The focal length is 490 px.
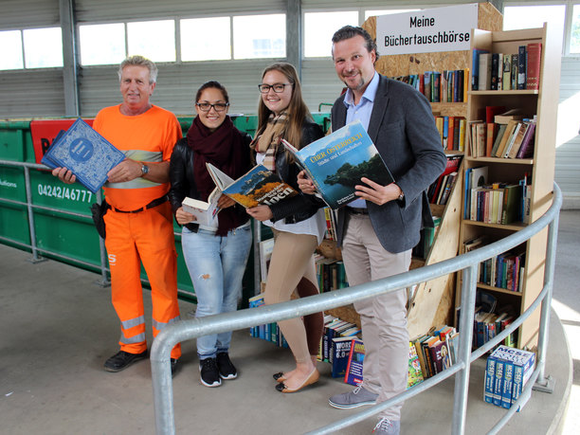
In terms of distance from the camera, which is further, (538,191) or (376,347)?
(538,191)

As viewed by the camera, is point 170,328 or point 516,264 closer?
point 170,328

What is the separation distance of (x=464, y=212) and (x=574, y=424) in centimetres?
142

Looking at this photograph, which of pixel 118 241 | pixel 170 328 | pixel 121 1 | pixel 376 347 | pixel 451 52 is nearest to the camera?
pixel 170 328

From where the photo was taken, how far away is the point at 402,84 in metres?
2.07

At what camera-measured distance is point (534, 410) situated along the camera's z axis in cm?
262

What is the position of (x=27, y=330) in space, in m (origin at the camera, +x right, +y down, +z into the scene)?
(-1.92, 0.82, 3.63)

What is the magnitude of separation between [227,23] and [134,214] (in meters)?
9.13

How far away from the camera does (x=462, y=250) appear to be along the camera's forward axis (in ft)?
11.1

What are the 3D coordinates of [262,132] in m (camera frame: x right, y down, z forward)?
(-0.14, -0.43, 2.46)

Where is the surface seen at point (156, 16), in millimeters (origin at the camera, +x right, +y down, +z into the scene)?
(-3037, -4584, 11294)

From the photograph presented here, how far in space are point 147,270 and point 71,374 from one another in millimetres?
778

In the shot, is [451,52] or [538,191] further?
[451,52]

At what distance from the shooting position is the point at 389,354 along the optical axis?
217 centimetres

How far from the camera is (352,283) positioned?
2.40m

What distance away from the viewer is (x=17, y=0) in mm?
12400

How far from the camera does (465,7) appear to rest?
3.57 meters

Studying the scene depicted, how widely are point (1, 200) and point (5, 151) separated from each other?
2.07 feet

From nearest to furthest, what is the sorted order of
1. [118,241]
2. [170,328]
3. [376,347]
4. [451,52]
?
[170,328]
[376,347]
[118,241]
[451,52]

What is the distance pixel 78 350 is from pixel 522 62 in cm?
341

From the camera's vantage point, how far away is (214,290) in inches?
106

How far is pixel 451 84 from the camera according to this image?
3.58 m

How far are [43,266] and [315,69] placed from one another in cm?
729
